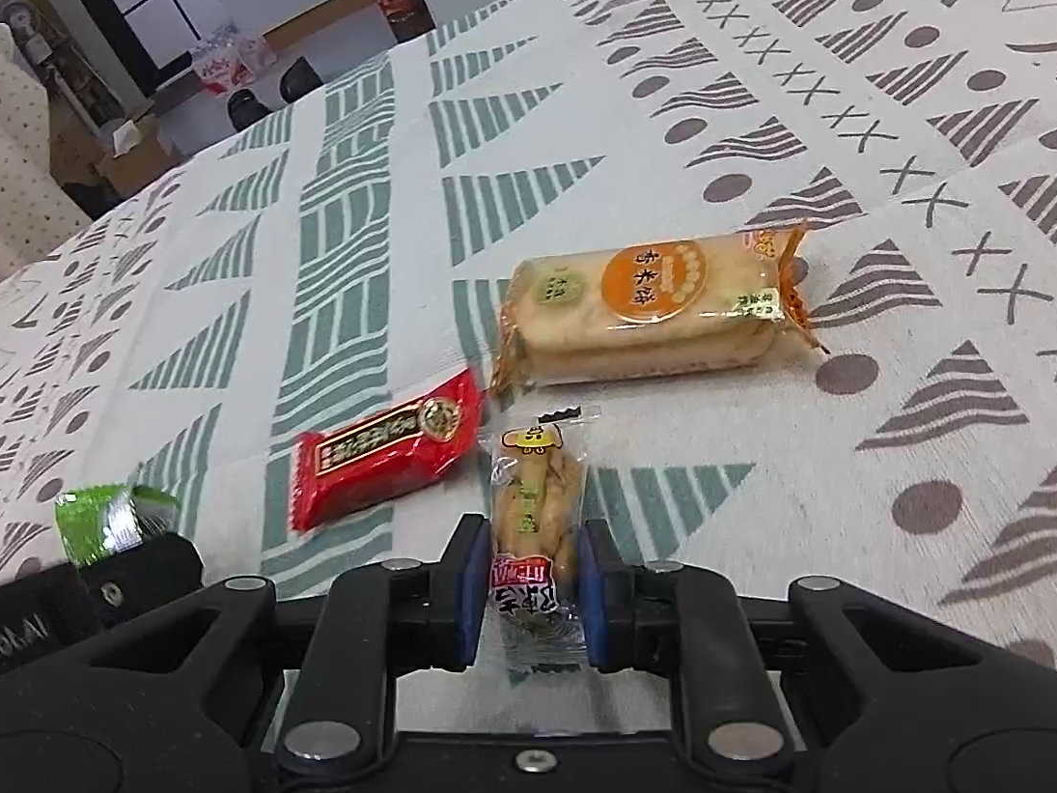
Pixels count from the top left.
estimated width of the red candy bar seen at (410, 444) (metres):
0.025
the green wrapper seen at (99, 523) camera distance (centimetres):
16.6
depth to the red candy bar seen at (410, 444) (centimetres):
20.3
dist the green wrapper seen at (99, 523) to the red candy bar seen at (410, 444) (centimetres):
9.3
